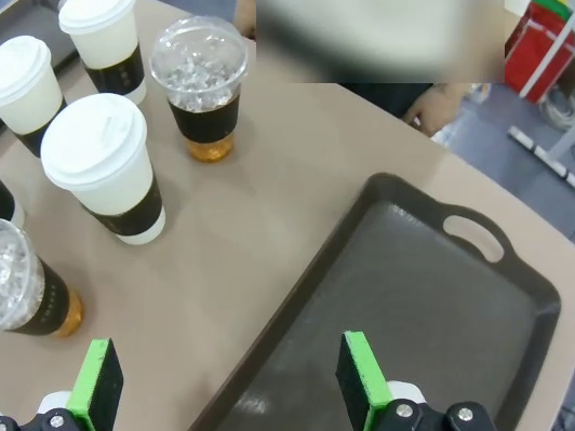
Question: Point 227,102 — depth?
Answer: roughly 0.359 meters

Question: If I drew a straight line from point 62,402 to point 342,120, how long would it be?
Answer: roughly 0.469 meters

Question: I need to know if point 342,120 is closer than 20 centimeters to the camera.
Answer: no

